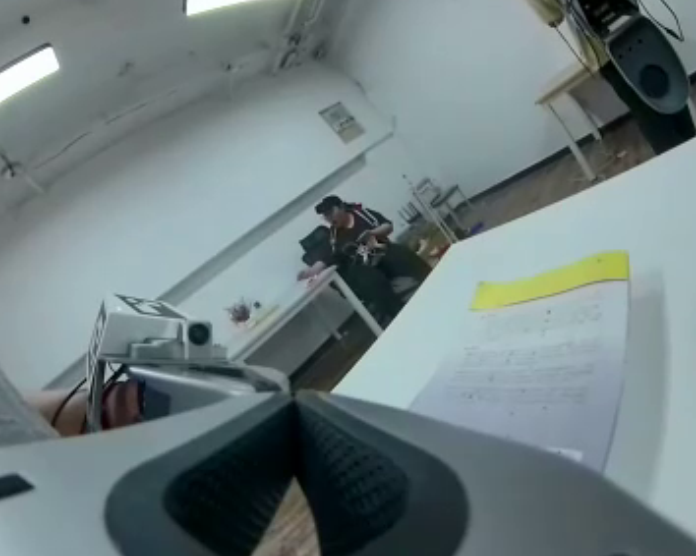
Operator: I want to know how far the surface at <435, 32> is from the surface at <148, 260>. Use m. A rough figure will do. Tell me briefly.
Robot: From the surface at <435, 32> to the surface at <148, 260> it is 3.8 meters.
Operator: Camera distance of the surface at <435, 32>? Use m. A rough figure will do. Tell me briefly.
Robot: The range from the camera to the surface at <435, 32> is 2.6 meters.
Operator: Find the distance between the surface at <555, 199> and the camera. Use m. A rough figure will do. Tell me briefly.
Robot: In this image, the depth of the surface at <555, 199> is roughly 2.2 meters.
